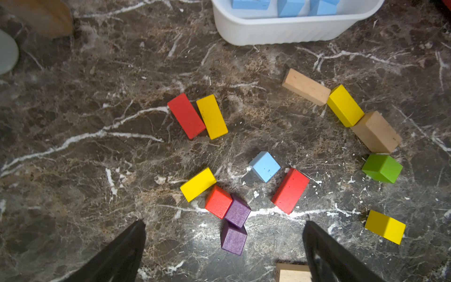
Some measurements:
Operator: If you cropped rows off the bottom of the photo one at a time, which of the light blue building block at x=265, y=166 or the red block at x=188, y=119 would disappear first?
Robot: the light blue building block
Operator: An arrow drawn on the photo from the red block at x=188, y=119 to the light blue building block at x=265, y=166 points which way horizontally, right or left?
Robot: right
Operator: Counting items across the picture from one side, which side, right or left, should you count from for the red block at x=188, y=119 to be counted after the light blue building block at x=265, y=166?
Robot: right
